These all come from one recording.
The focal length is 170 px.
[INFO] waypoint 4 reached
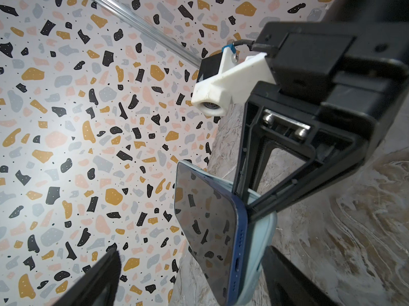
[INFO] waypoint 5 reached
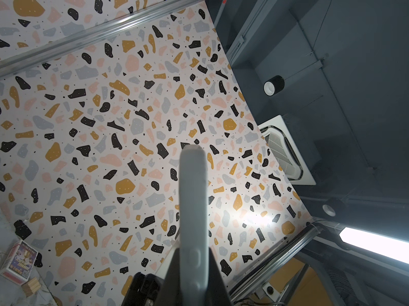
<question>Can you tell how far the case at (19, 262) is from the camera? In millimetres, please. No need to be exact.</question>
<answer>378 mm</answer>
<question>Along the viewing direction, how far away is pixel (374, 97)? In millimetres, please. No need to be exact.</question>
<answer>2120 mm</answer>
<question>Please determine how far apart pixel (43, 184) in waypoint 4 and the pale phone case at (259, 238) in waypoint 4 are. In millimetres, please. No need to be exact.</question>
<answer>707 mm</answer>
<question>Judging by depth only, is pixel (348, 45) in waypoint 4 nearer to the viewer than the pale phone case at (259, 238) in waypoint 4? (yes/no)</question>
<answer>Yes</answer>
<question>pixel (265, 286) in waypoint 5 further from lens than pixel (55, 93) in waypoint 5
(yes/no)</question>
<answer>Yes</answer>
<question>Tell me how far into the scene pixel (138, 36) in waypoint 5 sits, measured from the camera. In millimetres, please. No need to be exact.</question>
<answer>673 mm</answer>
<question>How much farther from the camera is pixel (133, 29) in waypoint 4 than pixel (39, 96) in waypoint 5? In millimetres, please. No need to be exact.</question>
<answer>144 mm</answer>
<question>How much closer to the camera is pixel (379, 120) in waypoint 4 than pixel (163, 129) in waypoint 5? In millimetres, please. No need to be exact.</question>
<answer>614 mm</answer>
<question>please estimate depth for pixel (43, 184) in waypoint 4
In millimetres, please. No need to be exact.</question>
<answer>526 mm</answer>
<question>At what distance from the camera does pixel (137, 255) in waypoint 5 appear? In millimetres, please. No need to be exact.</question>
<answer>590 mm</answer>
